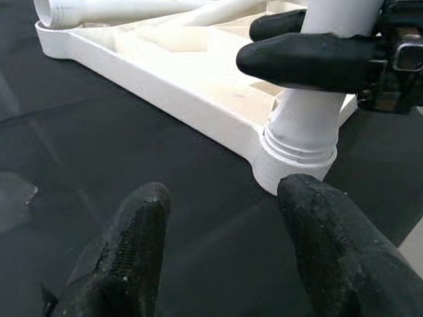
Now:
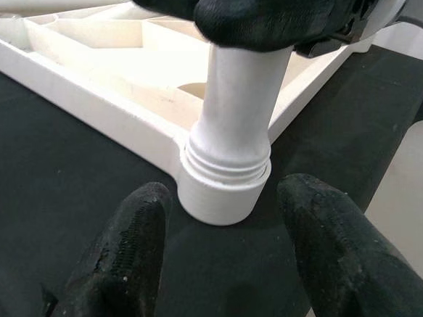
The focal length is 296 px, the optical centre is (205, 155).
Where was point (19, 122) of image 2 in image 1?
[113, 113]
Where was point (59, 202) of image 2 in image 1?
[150, 176]
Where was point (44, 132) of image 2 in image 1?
[133, 121]
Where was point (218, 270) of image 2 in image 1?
[286, 242]
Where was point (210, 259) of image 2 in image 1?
[279, 232]
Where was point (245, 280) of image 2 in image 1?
hidden
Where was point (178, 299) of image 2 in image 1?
[254, 260]
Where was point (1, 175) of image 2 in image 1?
[104, 153]
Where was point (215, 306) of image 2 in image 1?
[285, 269]
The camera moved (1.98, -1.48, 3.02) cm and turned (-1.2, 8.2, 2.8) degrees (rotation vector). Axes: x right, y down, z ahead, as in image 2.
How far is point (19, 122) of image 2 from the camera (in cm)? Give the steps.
In image 1: (113, 113)
Lens distortion: small
With the camera's turn undone = (113, 113) rotated by (1.2, -8.2, -2.8) degrees = (61, 110)
Disparity in x = 61 − 19 = 42 px
Pixels from centre = 61 − 205 = -144 px
Depth = (focal length × move right − pixels from centre × move ahead) / disparity = (296 × 1.98 − (-144) × 3.02) / 42 = (586.08 − (-434.88)) / 42 = 1020.96 / 42 = 24.3 cm
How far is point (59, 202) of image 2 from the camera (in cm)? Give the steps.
In image 1: (150, 176)
Lens distortion: small
With the camera's turn undone = (150, 176) rotated by (1.2, -8.2, -2.8) degrees = (106, 174)
Disparity in x = 106 − 59 = 47 px
Pixels from centre = 106 − 205 = -99 px
Depth = (focal length × move right − pixels from centre × move ahead) / disparity = (296 × 1.98 − (-99) × 3.02) / 47 = (586.08 − (-298.98)) / 47 = 885.06 / 47 = 18.8 cm
